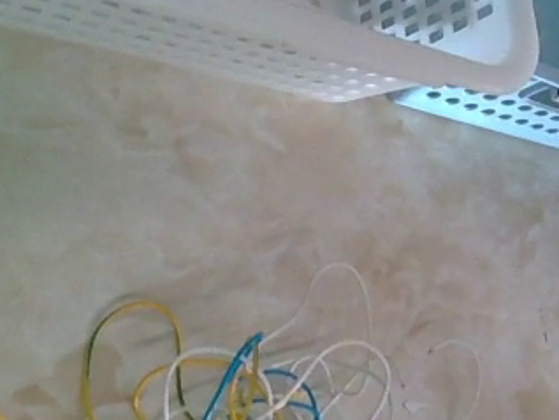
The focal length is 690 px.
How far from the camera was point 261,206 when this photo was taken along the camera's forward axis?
32.8 centimetres

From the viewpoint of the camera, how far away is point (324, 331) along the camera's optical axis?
32.4 cm

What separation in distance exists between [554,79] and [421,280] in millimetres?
125

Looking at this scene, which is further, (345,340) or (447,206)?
(447,206)

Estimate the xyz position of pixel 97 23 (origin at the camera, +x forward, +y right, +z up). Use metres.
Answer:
(0.270, -0.068, 0.071)

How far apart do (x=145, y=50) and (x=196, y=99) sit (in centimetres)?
3.7

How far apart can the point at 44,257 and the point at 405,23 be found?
0.20 meters

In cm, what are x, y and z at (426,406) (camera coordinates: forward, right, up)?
(34.0, 7.4, -9.8)

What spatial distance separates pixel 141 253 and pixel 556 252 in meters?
0.27

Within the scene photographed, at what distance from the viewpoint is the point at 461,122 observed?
0.42 m

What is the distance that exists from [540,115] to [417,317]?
14.8cm

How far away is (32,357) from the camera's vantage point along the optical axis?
0.26 meters

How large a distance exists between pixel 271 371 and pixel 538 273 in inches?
7.85

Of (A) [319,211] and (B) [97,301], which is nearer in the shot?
(B) [97,301]

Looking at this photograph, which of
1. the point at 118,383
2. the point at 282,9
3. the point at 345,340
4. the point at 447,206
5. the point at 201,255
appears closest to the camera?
the point at 282,9

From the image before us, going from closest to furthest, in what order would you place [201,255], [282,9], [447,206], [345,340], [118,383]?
[282,9]
[118,383]
[201,255]
[345,340]
[447,206]

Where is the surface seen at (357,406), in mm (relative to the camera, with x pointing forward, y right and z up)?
(320, 37, -91)

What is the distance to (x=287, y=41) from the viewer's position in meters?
0.23

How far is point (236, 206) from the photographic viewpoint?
0.32m

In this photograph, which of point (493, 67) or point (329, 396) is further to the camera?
point (329, 396)

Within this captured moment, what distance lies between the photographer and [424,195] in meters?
0.38

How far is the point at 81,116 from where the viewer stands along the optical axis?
29.7 cm

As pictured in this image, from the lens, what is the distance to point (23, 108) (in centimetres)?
28.6
